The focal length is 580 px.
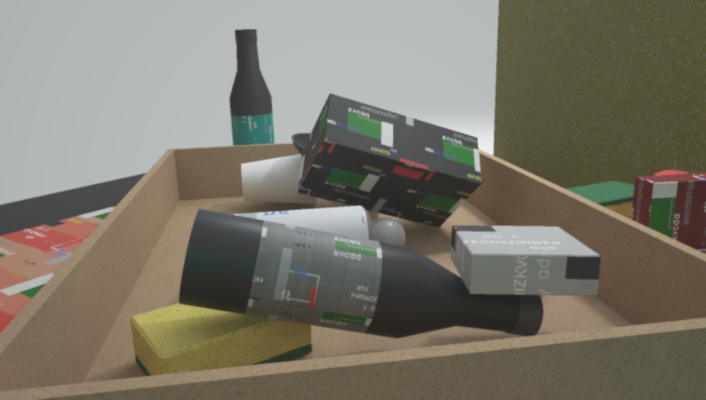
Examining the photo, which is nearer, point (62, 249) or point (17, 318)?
point (17, 318)

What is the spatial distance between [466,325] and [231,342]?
0.152 metres

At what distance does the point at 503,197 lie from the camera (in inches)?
25.33

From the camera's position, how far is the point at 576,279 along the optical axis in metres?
0.354

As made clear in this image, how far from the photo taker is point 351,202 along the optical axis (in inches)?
24.56

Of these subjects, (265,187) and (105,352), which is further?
(265,187)

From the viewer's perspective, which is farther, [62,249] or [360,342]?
[62,249]

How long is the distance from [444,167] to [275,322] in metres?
0.270

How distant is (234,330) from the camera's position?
36.1 centimetres

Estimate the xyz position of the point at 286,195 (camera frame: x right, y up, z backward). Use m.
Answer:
(-0.085, 0.006, -0.737)

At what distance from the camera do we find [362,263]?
13.78 inches

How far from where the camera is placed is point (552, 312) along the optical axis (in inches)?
17.57

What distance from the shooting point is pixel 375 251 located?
0.359m

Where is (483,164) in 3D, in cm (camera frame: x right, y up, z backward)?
(15.7, 4.3, -69.6)

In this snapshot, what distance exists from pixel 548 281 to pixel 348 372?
16.5 cm

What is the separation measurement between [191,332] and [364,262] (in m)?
0.117

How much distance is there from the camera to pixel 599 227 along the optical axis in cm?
45.9
